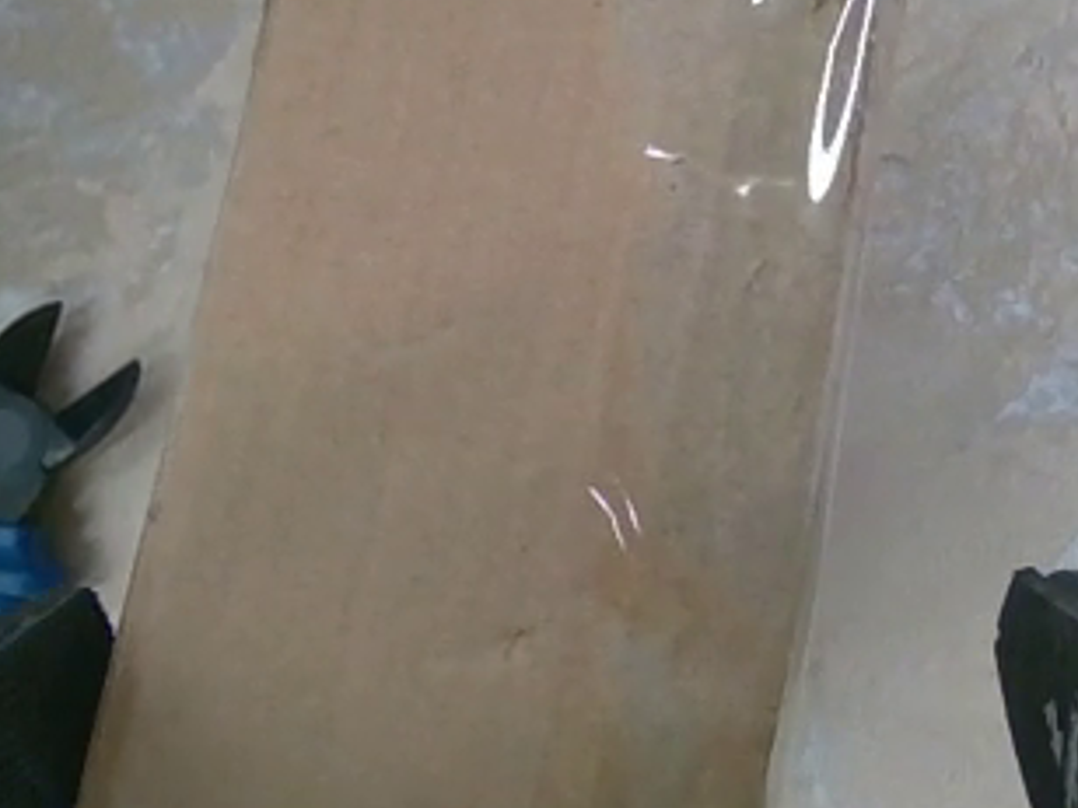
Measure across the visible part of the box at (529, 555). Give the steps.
Real span: about 6.0 cm
Edges: (161, 481), (802, 611)
Apparent span = sqrt((802 - 161)^2 + (611 - 481)^2) = 654 px
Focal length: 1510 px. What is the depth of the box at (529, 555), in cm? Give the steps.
Depth = focal length * real span / apparent span = 1510 * 6.0 / 654 = 13.9 cm
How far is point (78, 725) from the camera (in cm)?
13.8
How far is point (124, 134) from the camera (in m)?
0.323
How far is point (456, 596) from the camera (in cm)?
13.7
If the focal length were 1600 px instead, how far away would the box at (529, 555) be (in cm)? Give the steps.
Depth = focal length * real span / apparent span = 1600 * 6.0 / 654 = 14.7 cm
